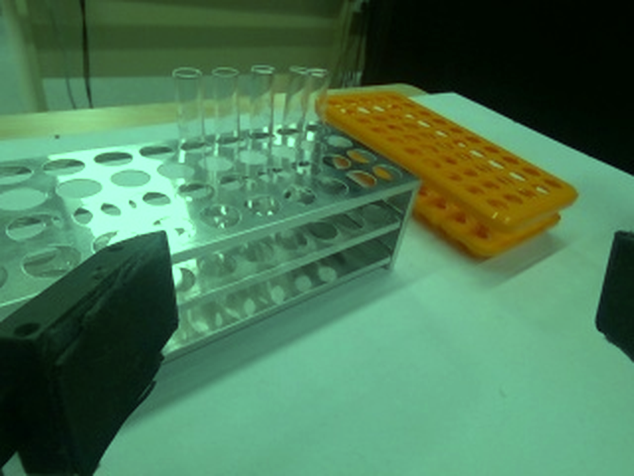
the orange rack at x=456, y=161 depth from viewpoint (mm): 369
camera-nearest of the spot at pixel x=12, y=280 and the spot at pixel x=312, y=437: spot at pixel x=12, y=280
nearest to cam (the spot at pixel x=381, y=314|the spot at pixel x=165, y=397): spot at pixel x=165, y=397
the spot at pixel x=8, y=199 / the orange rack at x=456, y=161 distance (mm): 314
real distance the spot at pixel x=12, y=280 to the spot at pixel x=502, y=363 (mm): 249
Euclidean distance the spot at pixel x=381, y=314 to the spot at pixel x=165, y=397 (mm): 134
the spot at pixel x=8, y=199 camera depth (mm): 192
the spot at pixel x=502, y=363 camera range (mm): 255
